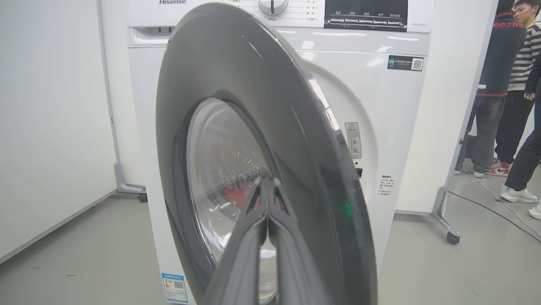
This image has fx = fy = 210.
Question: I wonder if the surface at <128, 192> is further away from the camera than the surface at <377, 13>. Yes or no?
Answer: yes

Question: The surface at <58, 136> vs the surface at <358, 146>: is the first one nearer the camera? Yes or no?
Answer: no

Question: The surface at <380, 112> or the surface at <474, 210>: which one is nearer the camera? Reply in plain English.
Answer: In the depth comparison of the surface at <380, 112> and the surface at <474, 210>, the closer one is the surface at <380, 112>.

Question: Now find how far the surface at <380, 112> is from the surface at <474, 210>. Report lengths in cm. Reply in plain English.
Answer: Measured point to point, the surface at <474, 210> and the surface at <380, 112> are 149.0 centimetres apart.

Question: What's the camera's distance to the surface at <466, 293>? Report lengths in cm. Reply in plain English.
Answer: From the viewpoint of this photo, the surface at <466, 293> is 69.7 centimetres away.

